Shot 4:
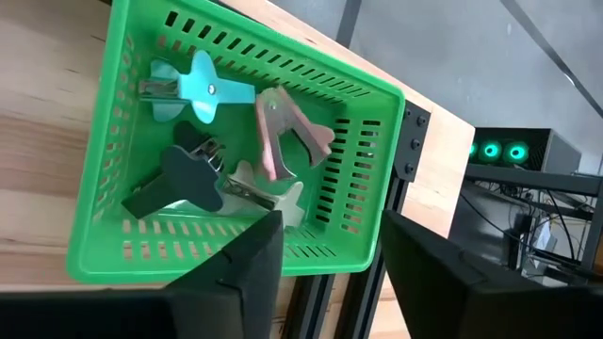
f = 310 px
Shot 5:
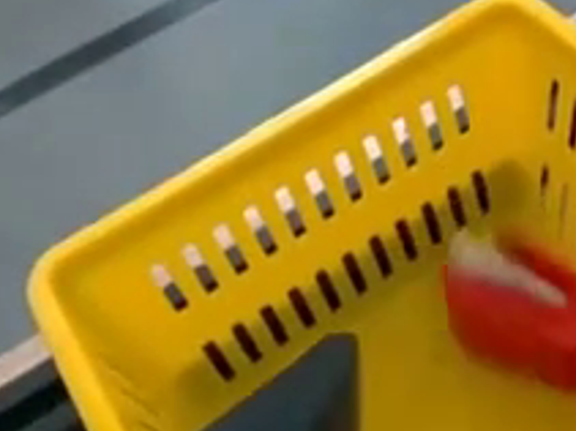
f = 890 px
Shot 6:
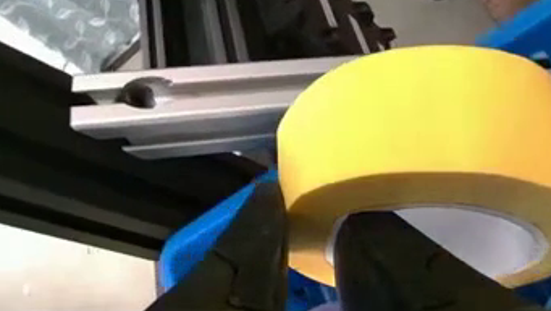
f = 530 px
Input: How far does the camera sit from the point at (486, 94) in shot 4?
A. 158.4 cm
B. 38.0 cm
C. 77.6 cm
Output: A
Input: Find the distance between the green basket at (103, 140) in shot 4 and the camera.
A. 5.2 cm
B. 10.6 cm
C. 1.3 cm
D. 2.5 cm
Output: B
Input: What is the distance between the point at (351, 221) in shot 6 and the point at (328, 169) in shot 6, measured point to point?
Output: 0.9 cm
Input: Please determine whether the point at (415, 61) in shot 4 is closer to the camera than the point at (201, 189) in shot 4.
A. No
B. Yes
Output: A
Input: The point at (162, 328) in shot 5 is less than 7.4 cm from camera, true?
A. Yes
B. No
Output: B
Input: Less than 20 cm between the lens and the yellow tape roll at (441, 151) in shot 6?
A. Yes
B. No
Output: A
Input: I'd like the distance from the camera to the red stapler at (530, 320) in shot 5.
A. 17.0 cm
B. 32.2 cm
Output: A
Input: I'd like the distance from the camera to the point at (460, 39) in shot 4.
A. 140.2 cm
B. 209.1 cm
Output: A
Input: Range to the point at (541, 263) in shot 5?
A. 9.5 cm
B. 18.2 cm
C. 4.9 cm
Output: B
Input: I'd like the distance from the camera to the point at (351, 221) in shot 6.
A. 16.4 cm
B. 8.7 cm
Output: B
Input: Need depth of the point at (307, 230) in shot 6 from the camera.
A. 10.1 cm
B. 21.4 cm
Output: A
